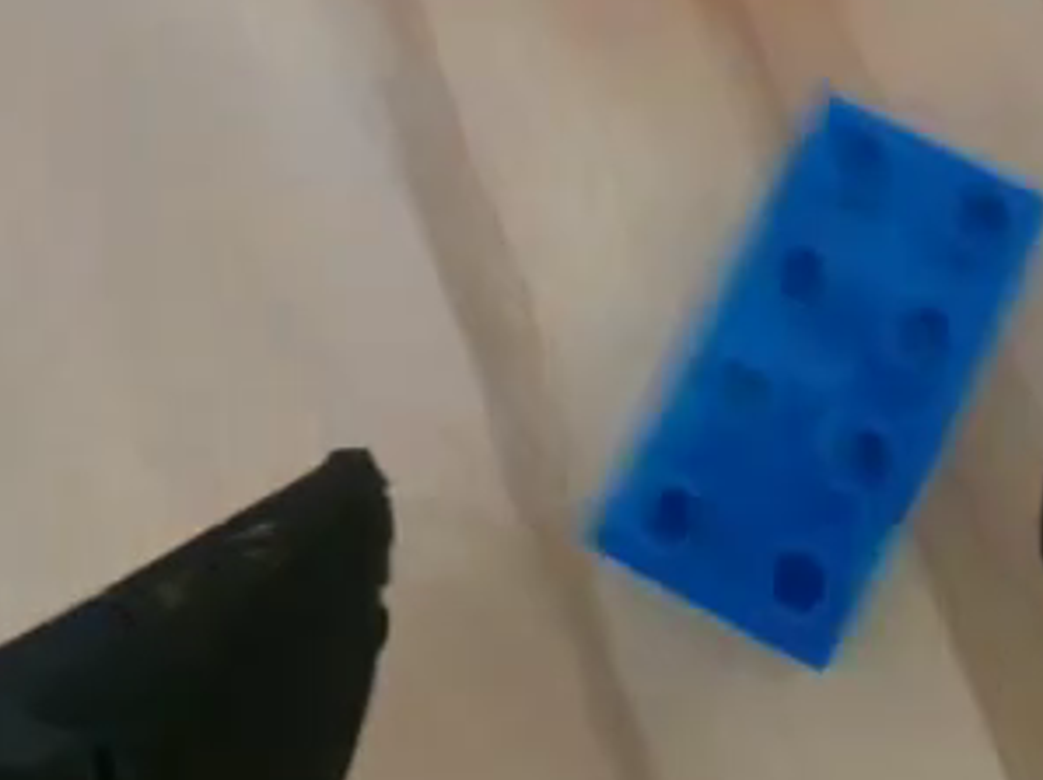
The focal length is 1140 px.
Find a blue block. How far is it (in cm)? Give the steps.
Pixel: (827, 372)
Edge pixels: (703, 605), (946, 148)
Apparent span = √((946 - 703)² + (605 - 148)²) = 518 px
Real span ≈ 6.3 cm
Distance = focal length · real span / apparent span = 1140 · 6.3 / 518 = 13.9 cm
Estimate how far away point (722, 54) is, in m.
0.168
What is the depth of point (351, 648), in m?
0.094
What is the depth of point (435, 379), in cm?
16.1
